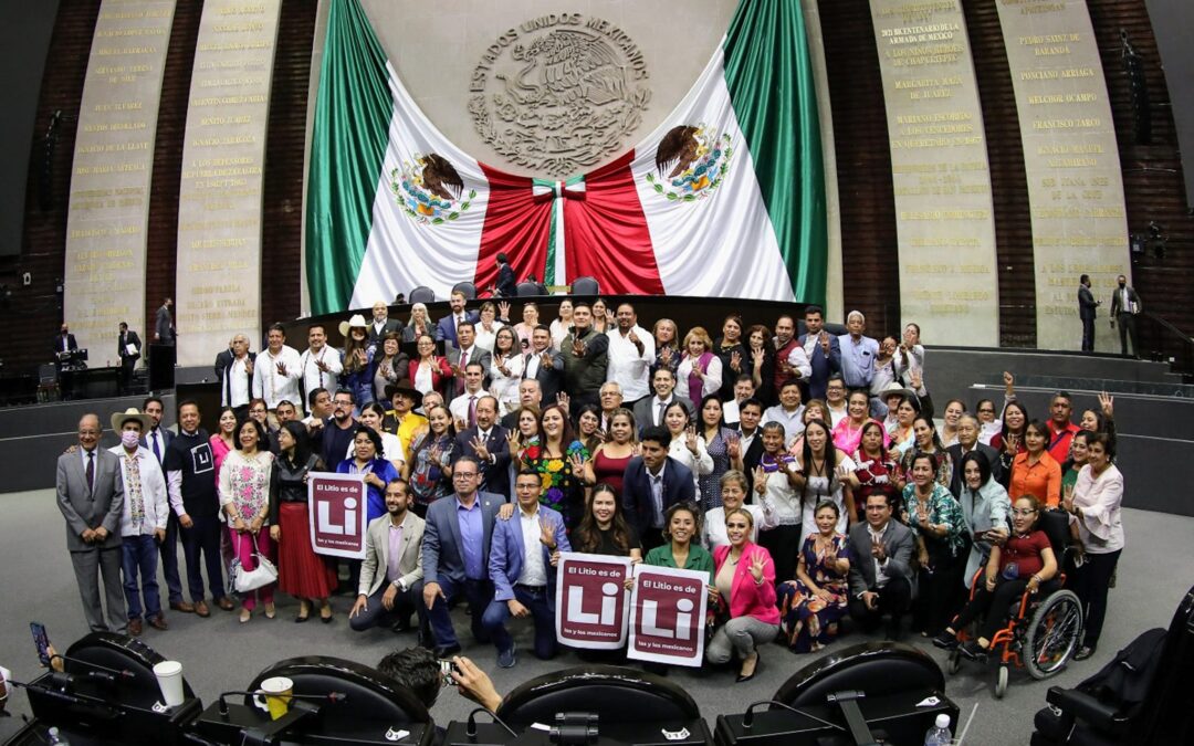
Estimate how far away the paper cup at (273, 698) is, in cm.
299.6
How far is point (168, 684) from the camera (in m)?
3.217
